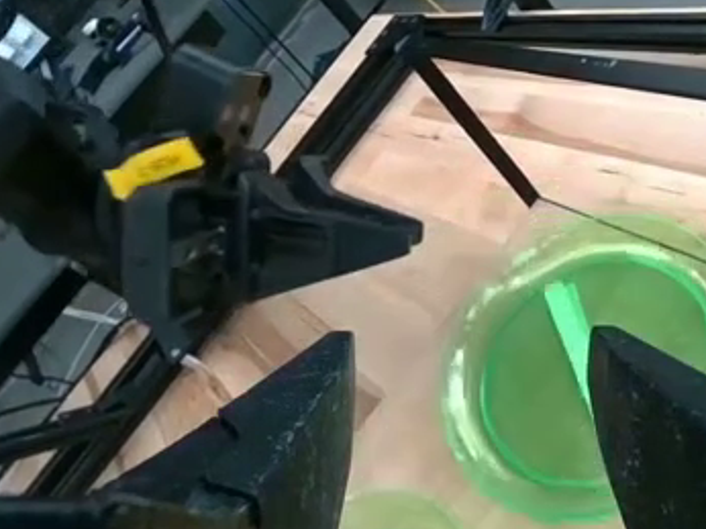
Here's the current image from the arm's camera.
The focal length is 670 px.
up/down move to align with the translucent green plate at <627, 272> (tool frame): down: 7.6 centimeters
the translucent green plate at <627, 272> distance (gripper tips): 24.8 centimeters
